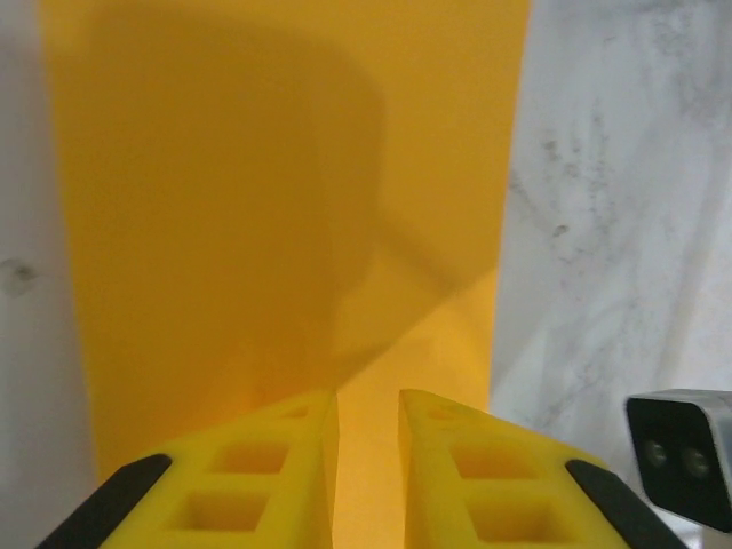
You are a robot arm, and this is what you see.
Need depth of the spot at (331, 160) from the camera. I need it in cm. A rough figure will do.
10
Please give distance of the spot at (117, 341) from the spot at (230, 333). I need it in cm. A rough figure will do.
2
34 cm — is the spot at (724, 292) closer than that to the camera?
No
